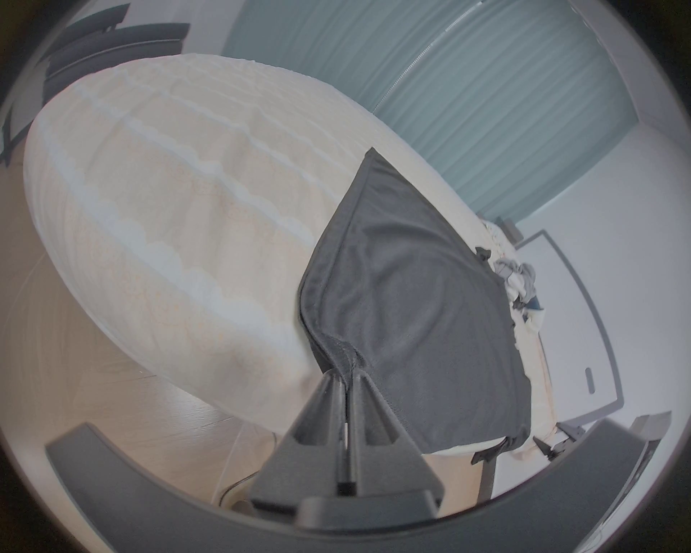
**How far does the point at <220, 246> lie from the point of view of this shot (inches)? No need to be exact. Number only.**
4

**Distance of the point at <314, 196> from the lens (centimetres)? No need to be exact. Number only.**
17

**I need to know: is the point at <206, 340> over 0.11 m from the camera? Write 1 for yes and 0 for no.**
0

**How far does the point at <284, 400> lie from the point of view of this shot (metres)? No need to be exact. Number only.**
0.09

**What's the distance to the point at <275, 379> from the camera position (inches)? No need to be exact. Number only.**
3

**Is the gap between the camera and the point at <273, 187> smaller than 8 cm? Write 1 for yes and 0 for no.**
0

